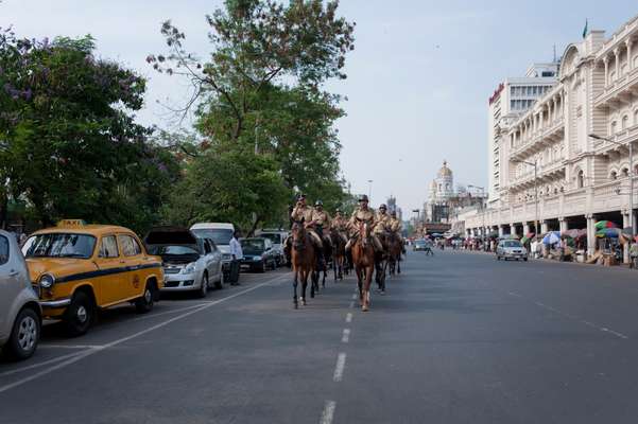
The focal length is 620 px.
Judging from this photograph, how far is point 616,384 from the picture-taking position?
7070 millimetres

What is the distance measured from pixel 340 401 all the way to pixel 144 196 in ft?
67.2

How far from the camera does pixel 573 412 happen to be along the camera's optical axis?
19.5 feet

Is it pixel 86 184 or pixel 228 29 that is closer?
pixel 86 184

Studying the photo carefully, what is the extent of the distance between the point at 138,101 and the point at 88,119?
1907 millimetres

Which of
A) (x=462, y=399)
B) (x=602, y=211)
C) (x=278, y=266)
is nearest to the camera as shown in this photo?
(x=462, y=399)

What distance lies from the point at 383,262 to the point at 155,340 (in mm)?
9737

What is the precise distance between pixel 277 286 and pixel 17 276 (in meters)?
13.0

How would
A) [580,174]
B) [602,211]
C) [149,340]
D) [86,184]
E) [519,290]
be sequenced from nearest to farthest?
[149,340] → [86,184] → [519,290] → [602,211] → [580,174]

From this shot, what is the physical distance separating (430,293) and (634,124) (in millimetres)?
35587

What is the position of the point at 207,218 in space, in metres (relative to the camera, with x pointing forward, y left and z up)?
(31.20, 5.58, -0.35)

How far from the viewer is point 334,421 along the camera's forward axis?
223 inches

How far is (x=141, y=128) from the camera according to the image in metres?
17.0

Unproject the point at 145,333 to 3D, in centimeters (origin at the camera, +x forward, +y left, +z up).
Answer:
(1089, 302, -212)

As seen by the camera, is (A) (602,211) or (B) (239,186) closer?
(B) (239,186)

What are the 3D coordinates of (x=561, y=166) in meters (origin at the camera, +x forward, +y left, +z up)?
(62.41, -24.21, 4.51)

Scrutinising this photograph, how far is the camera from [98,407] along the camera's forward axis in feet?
20.2

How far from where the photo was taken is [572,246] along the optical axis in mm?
49531

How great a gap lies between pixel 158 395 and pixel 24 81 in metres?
11.4

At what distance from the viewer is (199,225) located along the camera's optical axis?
84.1 ft

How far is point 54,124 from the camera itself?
14.7 metres

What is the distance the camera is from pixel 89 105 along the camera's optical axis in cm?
1620

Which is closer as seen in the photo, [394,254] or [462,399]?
[462,399]
